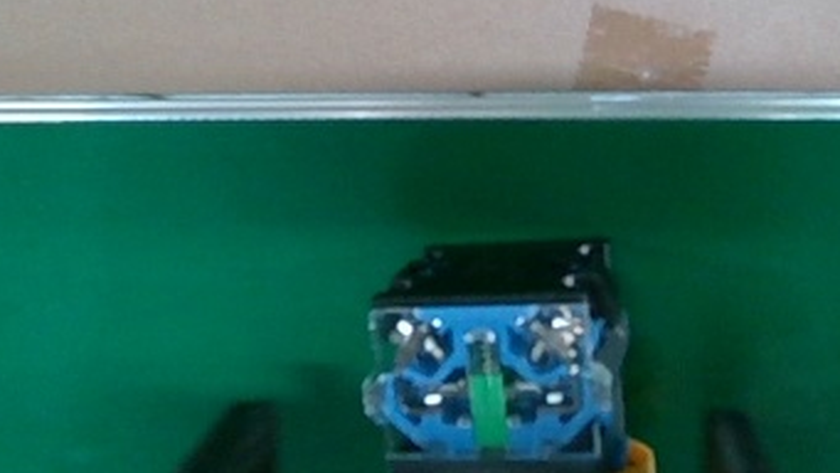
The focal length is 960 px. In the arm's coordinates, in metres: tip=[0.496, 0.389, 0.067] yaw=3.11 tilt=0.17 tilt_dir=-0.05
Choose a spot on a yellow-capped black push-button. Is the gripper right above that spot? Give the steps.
Yellow-capped black push-button: pixel (491, 434)
Where the gripper would land: (495, 449)
Error right in the image ≈ 0.006 m
Error up in the image ≈ 0.017 m
Image right, in the arm's axes = (cos(yaw), sin(yaw)) = (cos(3.11), sin(3.11)) = (-1.000, 0.032)
Image up, in the arm's axes = (-sin(yaw), cos(yaw)) = (-0.032, -1.000)
Move = error right · image right + error up · image up = 0.006 · (-1.000, 0.032) + 0.017 · (-0.032, -1.000) = (-0.007, -0.017) m
New position = tip + move = (0.496, 0.389) + (-0.007, -0.017) = (0.489, 0.372) m
Distance to move = √((-0.007)² + (-0.017)²) = 0.018 m
Lined up (within 0.02 m)? 0.018 < 0.02, so yes
